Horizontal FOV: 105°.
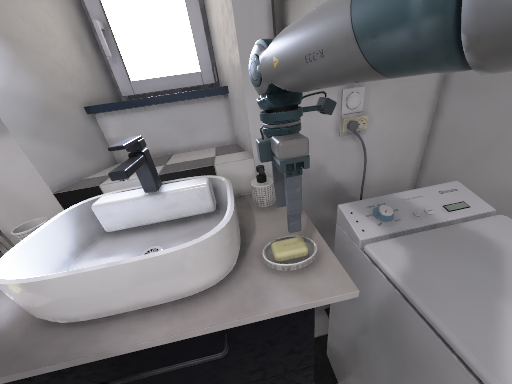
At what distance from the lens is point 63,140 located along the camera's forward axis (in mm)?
689

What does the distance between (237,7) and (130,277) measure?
0.681m

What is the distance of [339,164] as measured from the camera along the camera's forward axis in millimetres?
779

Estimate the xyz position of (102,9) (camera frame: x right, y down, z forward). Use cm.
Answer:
(-58.4, -69.5, 75.0)

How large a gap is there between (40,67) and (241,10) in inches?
26.20

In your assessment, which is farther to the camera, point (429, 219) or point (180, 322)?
point (429, 219)

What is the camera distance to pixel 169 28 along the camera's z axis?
81.2 centimetres

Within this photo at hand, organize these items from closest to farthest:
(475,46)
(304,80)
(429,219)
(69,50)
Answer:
1. (475,46)
2. (304,80)
3. (429,219)
4. (69,50)

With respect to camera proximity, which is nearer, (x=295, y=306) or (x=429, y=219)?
(x=295, y=306)

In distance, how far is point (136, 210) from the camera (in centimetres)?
57.0

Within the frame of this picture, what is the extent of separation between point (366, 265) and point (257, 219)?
0.312 m

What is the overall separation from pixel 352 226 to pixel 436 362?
0.905 feet

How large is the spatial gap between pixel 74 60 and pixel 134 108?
23.7 centimetres

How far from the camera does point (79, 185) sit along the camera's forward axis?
691 mm

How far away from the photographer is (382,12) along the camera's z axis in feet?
0.395

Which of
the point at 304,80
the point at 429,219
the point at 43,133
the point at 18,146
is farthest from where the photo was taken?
the point at 43,133

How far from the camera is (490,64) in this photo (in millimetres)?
97

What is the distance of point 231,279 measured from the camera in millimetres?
432

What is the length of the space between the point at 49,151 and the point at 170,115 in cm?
41.5

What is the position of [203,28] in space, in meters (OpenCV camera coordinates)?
(-0.218, -0.680, 0.820)

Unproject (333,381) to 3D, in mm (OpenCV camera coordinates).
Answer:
(357, 873, 908)

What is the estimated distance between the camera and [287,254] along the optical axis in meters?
0.435

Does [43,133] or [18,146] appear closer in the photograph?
[18,146]
